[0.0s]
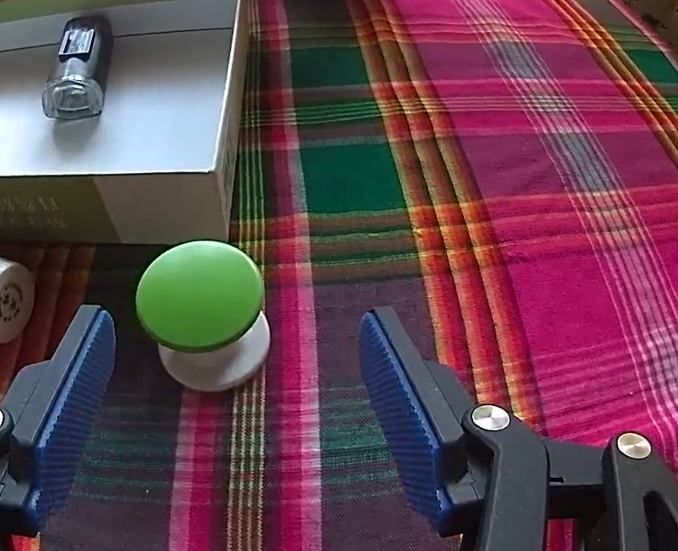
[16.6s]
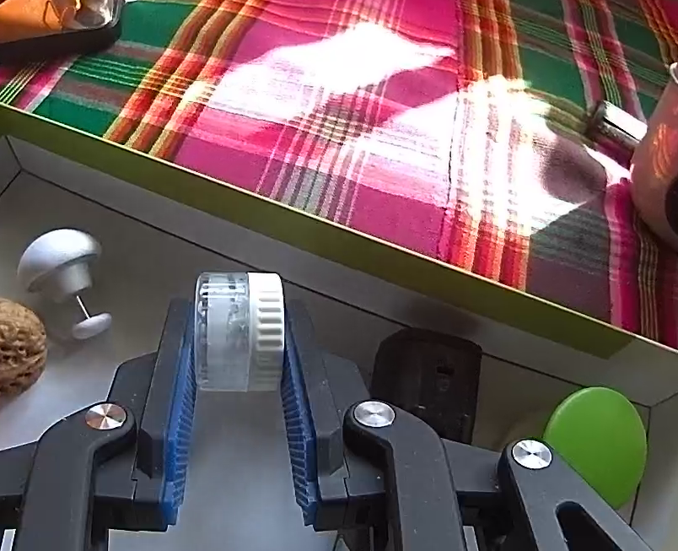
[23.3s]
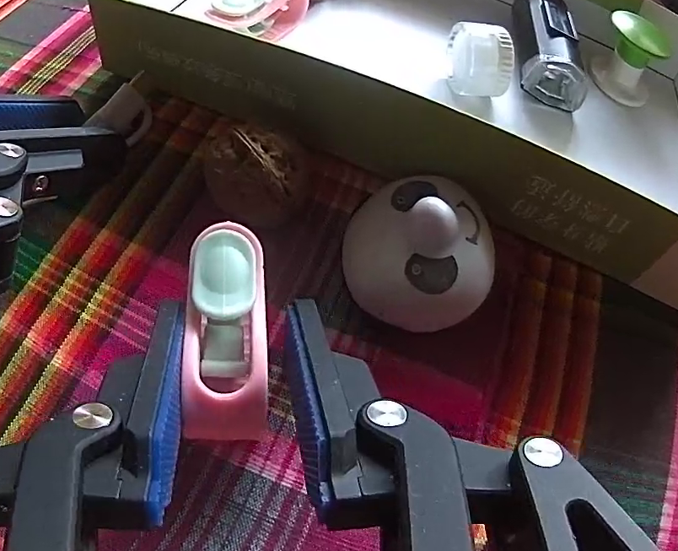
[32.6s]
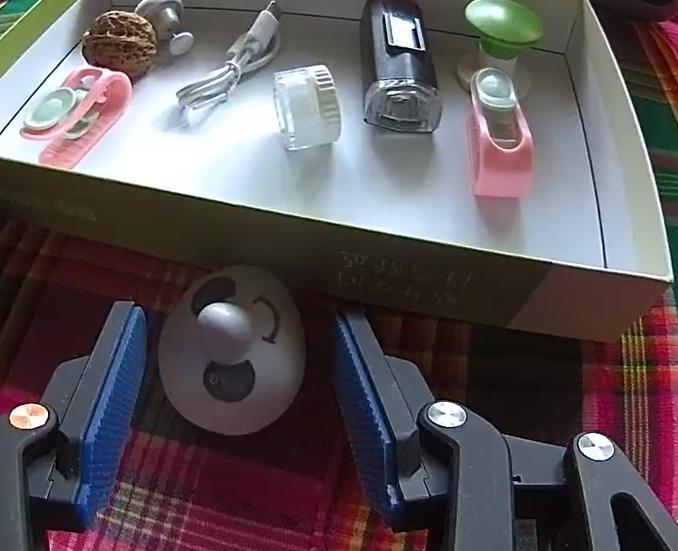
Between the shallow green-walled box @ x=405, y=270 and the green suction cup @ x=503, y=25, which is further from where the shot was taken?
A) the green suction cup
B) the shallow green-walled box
A

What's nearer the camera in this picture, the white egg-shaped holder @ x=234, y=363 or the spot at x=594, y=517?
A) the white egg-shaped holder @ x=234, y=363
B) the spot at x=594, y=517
B

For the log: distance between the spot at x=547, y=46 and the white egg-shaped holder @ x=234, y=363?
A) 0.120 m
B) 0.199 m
B

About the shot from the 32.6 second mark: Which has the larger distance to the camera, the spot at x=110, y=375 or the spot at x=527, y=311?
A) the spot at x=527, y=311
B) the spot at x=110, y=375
A

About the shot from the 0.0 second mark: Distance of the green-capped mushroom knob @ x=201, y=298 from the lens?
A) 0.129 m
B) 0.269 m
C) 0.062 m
A

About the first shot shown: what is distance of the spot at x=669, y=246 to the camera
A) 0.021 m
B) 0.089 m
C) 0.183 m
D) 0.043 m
C

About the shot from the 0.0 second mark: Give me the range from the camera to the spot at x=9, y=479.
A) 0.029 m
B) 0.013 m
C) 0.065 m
C

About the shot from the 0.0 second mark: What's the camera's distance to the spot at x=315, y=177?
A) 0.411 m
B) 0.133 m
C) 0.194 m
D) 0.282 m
C

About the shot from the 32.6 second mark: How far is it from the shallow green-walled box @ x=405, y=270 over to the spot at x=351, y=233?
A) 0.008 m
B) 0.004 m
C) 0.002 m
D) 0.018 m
D

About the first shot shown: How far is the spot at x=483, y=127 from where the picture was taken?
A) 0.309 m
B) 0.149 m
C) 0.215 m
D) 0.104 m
C

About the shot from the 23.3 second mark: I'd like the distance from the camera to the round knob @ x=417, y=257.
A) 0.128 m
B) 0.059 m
A

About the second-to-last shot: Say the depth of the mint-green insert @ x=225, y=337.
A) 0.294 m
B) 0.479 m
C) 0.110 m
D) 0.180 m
C

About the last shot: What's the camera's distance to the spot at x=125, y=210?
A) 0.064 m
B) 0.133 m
B

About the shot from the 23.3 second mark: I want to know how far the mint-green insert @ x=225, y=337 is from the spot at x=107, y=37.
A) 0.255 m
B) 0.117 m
B

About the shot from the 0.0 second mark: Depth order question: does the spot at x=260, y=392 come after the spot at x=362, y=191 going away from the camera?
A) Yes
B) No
B

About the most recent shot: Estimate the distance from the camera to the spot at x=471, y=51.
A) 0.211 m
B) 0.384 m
A

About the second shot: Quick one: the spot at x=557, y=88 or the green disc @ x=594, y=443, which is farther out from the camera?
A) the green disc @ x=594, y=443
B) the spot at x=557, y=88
B

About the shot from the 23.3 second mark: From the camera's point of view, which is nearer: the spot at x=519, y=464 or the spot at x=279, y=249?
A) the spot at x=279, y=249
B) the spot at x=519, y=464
B

